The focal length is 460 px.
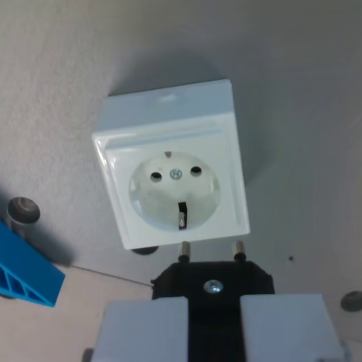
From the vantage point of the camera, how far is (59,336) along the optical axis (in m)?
0.316

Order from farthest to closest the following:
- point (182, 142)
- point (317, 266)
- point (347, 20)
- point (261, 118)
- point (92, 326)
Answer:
point (92, 326) > point (317, 266) > point (261, 118) > point (347, 20) > point (182, 142)

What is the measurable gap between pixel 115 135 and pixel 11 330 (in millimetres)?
191

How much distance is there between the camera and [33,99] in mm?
238

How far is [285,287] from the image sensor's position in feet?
0.941

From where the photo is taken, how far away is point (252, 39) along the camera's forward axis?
218 mm

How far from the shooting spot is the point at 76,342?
31.8cm

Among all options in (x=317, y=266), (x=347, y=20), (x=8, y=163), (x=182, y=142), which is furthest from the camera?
(x=317, y=266)

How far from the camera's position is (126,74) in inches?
9.01

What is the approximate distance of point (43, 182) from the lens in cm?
26.0

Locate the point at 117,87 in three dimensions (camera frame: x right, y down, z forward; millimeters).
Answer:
(-31, -46, 232)

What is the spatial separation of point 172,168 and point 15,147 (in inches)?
3.62

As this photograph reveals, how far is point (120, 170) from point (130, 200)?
0.014m

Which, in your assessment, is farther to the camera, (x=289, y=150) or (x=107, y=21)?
(x=289, y=150)

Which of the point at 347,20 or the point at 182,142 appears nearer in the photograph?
the point at 182,142

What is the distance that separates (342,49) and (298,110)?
3.5 centimetres

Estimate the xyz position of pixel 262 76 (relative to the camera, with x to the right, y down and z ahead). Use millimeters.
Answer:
(40, -51, 225)

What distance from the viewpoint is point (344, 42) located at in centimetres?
21.6

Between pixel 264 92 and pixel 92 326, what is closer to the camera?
pixel 264 92

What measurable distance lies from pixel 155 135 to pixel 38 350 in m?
0.207

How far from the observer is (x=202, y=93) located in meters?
0.214

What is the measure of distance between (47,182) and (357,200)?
17.3 centimetres

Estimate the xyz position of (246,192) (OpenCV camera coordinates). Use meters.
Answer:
(0.036, 0.006, 0.256)
